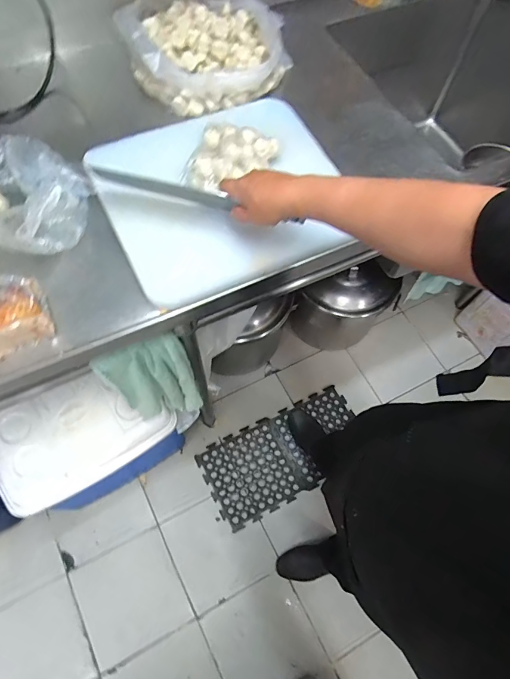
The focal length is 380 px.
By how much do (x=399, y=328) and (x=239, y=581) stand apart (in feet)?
3.666

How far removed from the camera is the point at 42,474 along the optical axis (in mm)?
931

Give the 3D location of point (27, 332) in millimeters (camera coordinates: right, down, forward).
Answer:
(-315, -5, 534)

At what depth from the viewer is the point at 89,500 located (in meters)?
1.202

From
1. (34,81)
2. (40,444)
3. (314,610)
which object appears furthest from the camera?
(314,610)

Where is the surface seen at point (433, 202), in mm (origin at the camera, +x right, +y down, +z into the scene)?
(179, -133, 394)

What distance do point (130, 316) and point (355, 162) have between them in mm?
562

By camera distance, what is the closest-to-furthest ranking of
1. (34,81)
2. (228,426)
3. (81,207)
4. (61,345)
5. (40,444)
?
1. (61,345)
2. (81,207)
3. (34,81)
4. (40,444)
5. (228,426)

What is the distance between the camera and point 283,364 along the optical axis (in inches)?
57.87

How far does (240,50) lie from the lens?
79.7cm

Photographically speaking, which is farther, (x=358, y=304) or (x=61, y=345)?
(x=358, y=304)

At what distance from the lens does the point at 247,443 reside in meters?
1.332

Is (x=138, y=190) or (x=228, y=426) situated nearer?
(x=138, y=190)

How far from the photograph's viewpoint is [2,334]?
52.3 centimetres

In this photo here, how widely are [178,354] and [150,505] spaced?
0.774 metres

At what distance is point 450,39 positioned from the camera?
1.102 metres

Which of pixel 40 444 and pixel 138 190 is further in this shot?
pixel 40 444

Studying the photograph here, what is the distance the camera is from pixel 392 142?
0.792m

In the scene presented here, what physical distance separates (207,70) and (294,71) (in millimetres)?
207

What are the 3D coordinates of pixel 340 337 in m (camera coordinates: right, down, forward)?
(0.342, 0.006, 1.497)

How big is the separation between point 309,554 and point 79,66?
1.364 metres

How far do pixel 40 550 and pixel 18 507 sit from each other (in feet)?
1.239

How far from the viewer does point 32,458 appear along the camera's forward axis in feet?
3.068
